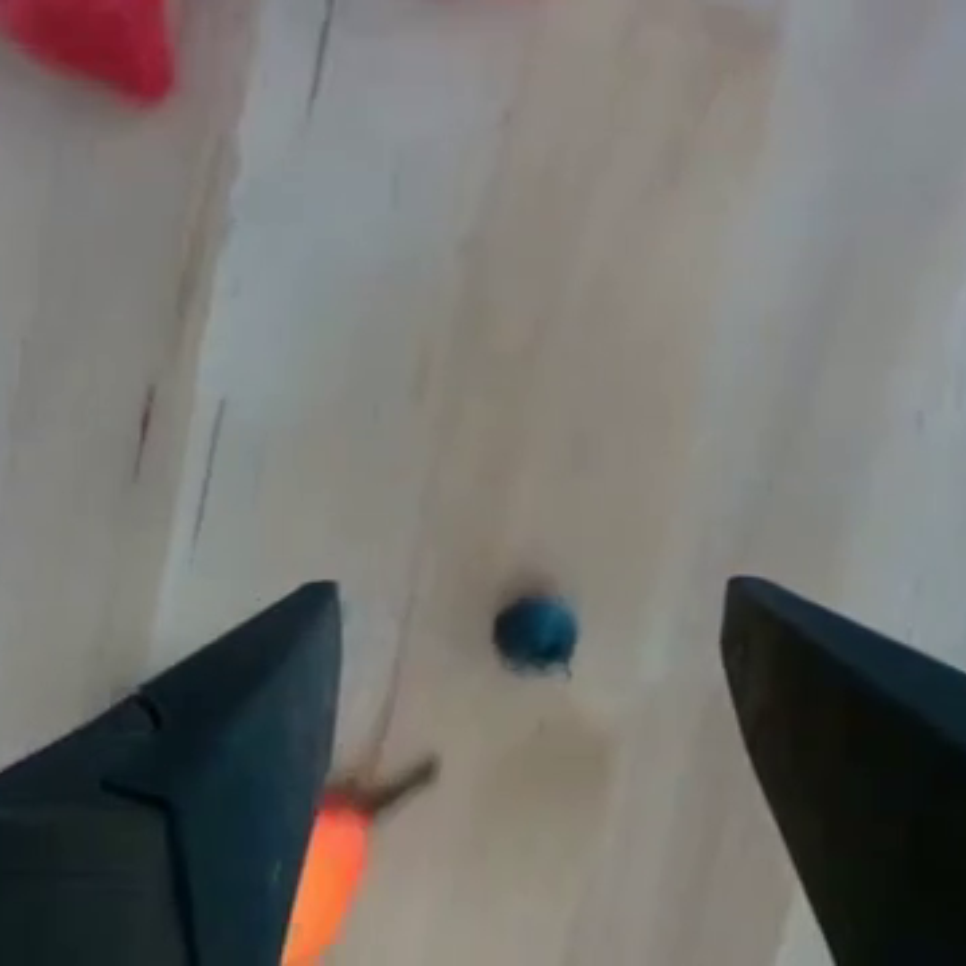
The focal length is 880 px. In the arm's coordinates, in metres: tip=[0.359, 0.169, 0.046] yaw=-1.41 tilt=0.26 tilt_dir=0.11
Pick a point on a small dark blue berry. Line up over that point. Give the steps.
Small dark blue berry: at (538, 621)
Spot straight below the gripper: (521, 553)
Offset right in the image ≈ 0.004 m
Offset up in the image ≈ -0.013 m
Image right, in the arm's axes = (cos(yaw), sin(yaw)) = (cos(-1.41), sin(-1.41)) = (0.160, -0.987)
Image up, in the arm's axes = (-sin(yaw), cos(yaw)) = (0.987, 0.160)
Move = offset right · image right + offset up · image up = 0.004 · (0.160, -0.987) + (-0.013) · (0.987, 0.160) = (-0.012, -0.006) m
New position = tip + move = (0.359, 0.169) + (-0.012, -0.006) = (0.347, 0.163) m
Distance to move = √((-0.012)² + (-0.006)²) = 0.013 m
Already lined up (within 0.02 m)? 0.013 < 0.02, so yes
